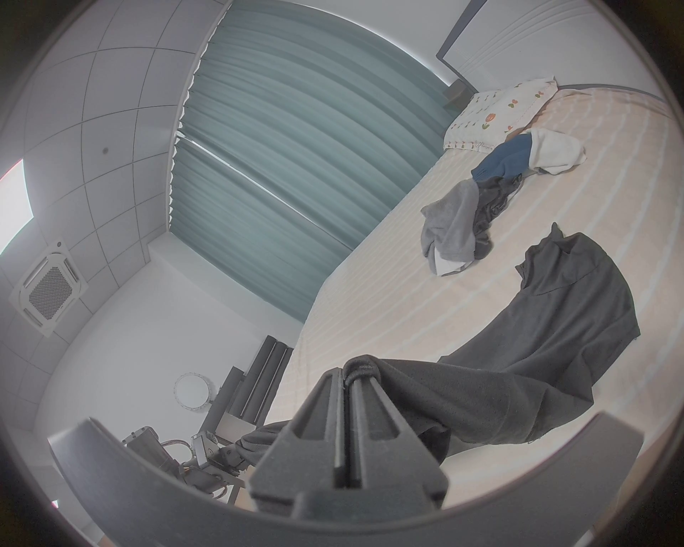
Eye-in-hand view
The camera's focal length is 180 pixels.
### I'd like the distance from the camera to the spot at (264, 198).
About 69 inches from the camera.

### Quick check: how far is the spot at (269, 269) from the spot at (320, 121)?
It comes to 72 inches.

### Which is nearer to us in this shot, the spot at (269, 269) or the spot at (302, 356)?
The spot at (302, 356) is nearer.

